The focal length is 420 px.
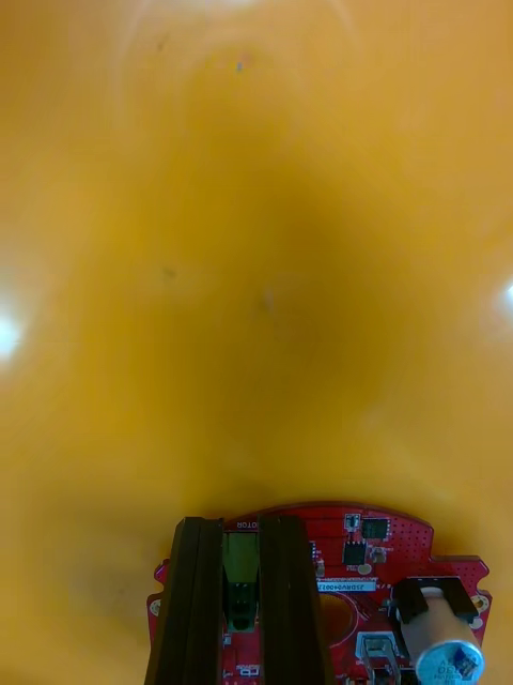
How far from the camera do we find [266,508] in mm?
103

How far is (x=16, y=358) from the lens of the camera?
84 mm

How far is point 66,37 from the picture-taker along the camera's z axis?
60 mm

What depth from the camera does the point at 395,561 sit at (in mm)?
103

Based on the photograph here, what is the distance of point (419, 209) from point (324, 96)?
2.5cm

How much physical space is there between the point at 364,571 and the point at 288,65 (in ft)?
0.360

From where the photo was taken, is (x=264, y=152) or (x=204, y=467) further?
(x=204, y=467)

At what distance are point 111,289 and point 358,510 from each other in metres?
0.076

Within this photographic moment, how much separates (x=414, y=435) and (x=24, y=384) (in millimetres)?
85

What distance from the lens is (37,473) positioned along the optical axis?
0.098m

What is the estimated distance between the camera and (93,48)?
6.1cm

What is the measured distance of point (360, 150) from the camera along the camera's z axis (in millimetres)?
68

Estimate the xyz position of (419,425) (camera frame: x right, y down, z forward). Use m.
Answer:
(0.038, 0.021, 0.093)

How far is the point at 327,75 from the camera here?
0.063m

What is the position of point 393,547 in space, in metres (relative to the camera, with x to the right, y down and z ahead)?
(0.036, 0.053, 0.102)

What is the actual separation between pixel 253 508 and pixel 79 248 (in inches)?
2.84

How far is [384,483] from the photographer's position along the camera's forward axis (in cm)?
10.0

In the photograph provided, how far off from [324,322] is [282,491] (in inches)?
1.77

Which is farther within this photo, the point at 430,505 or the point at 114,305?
the point at 430,505

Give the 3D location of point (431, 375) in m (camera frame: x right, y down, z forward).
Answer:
(0.038, 0.009, 0.087)

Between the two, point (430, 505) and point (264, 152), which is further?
point (430, 505)
